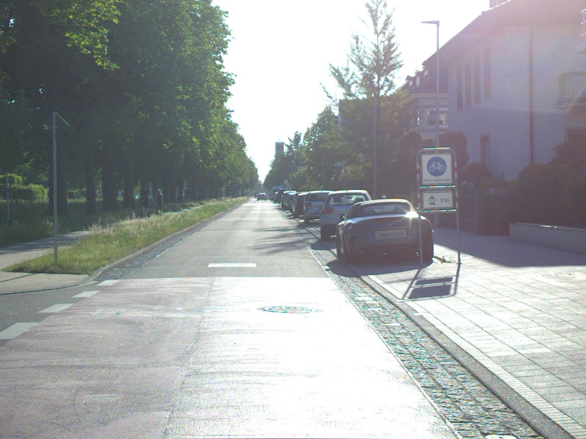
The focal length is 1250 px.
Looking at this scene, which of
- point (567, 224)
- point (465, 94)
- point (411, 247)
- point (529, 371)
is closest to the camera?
point (529, 371)

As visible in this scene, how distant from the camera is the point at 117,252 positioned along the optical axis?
3009 cm

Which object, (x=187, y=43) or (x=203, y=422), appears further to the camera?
(x=187, y=43)

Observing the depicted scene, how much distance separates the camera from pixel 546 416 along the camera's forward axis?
8.69 m

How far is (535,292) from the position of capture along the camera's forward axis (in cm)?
1752

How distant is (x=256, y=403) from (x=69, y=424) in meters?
1.51

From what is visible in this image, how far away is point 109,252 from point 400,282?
11.0m

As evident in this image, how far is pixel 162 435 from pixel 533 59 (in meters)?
41.3

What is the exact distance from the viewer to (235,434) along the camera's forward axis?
8.01m

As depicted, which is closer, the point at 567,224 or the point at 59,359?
the point at 59,359

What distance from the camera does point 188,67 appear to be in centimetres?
5297

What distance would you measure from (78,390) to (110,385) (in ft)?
0.98

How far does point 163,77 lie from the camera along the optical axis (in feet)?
185

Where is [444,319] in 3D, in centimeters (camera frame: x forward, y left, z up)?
(1485, -178, -117)

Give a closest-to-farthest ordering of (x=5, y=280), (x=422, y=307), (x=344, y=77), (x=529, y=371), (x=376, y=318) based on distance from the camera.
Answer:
(x=529, y=371) < (x=376, y=318) < (x=422, y=307) < (x=5, y=280) < (x=344, y=77)

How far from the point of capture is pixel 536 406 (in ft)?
29.7

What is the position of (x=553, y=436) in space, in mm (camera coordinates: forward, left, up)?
(8066, -1666, -1380)

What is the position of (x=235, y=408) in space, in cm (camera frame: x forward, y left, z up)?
(876, 40, -131)

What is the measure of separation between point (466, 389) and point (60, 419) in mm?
3310

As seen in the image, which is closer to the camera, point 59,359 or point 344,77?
point 59,359

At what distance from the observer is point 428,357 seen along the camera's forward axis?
462 inches

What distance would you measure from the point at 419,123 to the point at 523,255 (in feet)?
156

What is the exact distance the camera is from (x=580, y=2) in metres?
47.2
